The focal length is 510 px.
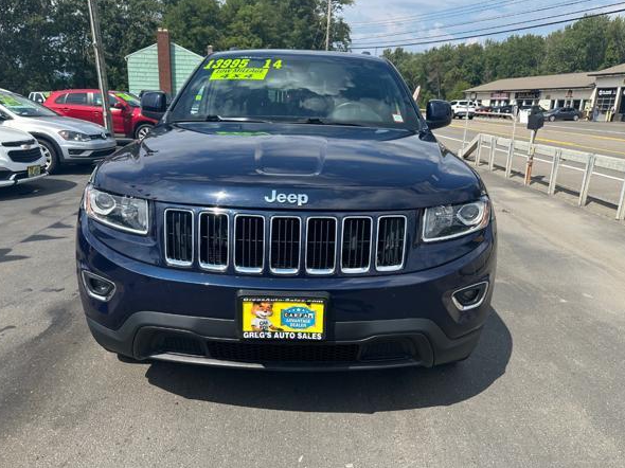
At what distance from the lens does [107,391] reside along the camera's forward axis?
274cm

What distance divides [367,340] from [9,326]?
2.60m

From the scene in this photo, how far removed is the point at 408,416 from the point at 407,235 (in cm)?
99

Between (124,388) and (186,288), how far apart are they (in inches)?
39.2

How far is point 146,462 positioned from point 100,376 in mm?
835

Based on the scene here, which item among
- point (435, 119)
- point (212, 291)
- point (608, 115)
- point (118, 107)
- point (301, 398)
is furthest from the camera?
point (608, 115)

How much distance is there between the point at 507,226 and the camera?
7232 millimetres

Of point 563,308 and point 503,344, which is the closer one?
point 503,344

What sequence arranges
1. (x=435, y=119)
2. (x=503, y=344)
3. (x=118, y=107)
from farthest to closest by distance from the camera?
(x=118, y=107)
(x=435, y=119)
(x=503, y=344)

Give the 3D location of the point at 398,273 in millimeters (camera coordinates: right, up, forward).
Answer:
(377, -174, 2243)

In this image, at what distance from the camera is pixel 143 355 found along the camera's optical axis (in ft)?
7.71

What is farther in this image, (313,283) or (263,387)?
(263,387)

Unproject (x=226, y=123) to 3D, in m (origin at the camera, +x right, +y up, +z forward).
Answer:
(-0.56, 0.71, 3.32)

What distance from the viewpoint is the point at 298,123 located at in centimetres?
332

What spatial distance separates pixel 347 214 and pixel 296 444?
1.10 meters

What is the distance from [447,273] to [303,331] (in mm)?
687

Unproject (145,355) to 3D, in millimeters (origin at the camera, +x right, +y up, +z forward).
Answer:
(-767, -558, 2354)

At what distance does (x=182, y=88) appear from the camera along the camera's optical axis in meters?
3.88

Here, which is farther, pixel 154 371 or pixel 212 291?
pixel 154 371

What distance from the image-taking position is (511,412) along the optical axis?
8.83ft

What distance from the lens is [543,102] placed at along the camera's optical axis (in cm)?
6732

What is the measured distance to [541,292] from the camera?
4579mm

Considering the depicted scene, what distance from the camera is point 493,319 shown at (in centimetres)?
387
